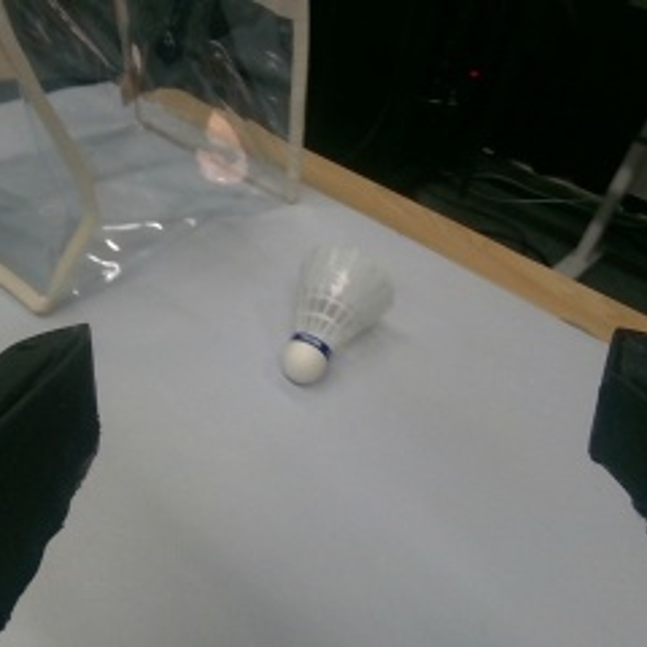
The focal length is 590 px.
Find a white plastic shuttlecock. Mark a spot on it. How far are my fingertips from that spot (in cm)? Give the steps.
Where the fingertips would meet: pixel (331, 357), depth ≈ 11.2 cm
White plastic shuttlecock: pixel (343, 303), depth ≈ 34.3 cm
Ahead = object depth - fingertip depth = 34.3 - 11.2 = 23.1 cm
Right of the fingertips ≈ 2.6 cm
Down from the fingertips ≈ -1.8 cm
Distance = √(ahead² + right² + down²) = √(23.1² + 2.6² + (-1.8)²) = 23.3 cm
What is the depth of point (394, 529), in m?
0.274
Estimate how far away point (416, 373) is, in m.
0.359
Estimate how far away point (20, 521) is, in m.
0.069
